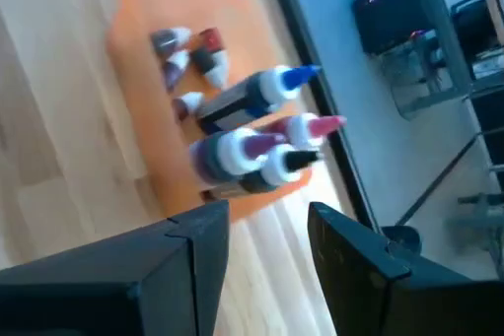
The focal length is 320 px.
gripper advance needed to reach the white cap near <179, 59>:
18.7 cm
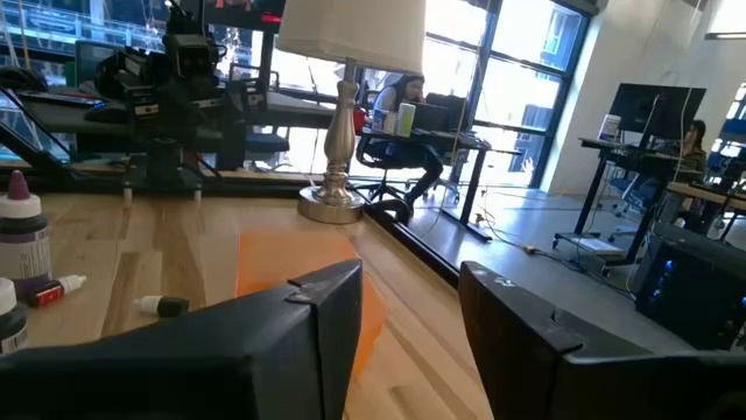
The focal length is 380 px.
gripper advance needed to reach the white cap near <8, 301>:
9.8 cm
